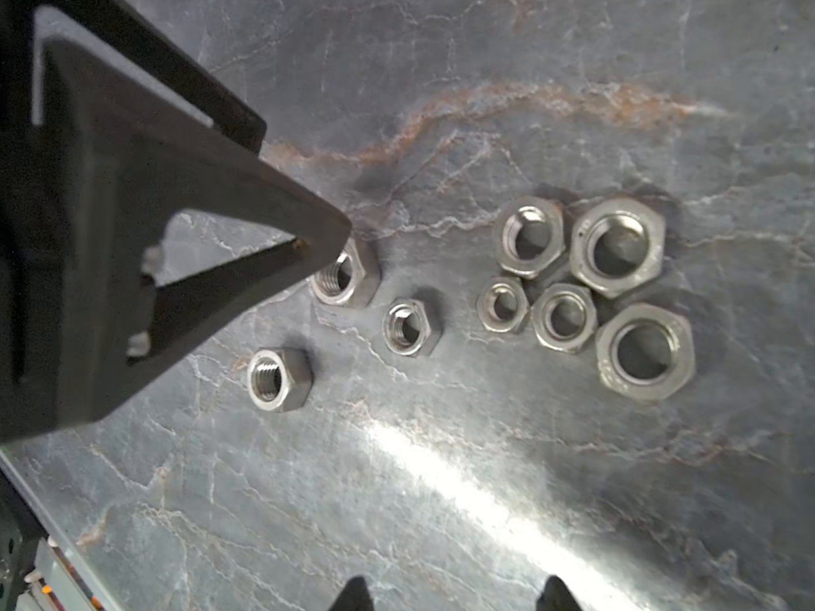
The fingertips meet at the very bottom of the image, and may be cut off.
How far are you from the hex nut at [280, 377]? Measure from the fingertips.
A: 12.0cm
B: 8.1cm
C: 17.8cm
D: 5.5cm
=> A
